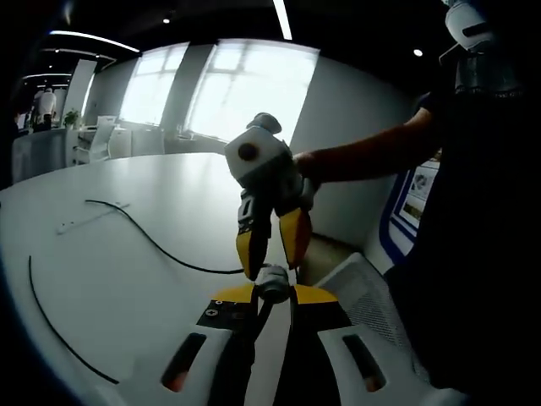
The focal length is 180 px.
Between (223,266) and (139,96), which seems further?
(139,96)

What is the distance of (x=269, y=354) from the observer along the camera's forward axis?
21.6 centimetres

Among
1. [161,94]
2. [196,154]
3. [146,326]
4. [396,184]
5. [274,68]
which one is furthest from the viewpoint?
[161,94]

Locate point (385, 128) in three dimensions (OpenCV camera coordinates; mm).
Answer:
(1497, -1019, 1879)

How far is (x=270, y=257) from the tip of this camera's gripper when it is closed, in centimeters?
38.5

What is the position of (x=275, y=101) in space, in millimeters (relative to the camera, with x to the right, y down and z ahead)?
(26, -1446, 2225)

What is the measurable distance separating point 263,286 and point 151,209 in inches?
21.78

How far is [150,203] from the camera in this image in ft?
1.717

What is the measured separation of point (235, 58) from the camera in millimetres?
2147

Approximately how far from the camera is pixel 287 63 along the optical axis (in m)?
2.009

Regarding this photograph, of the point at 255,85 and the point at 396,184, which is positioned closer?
the point at 396,184

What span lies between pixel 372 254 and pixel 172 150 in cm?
309.0

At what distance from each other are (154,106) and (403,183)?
445.8 cm

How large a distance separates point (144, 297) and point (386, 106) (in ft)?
9.108

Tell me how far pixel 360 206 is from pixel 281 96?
188.6cm

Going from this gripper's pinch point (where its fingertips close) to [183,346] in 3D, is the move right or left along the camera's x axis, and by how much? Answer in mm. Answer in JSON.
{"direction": "left", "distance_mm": 38}

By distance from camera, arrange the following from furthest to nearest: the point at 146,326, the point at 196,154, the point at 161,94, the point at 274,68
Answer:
1. the point at 161,94
2. the point at 274,68
3. the point at 196,154
4. the point at 146,326

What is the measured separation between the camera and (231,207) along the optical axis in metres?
0.730

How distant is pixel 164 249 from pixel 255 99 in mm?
2516

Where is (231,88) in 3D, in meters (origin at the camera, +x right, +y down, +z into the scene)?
(-0.655, -1.808, 2.303)

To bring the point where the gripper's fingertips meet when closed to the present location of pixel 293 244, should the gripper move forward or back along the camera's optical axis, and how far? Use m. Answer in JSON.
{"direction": "forward", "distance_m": 0.023}

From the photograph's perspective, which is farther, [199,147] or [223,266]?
[199,147]

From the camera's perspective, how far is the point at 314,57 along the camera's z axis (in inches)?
74.12

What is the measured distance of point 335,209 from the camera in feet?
7.823

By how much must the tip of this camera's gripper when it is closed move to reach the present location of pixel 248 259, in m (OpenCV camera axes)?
(-0.025, -0.011, 0.036)

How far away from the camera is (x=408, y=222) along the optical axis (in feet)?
4.846

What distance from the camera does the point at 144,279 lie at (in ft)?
0.859
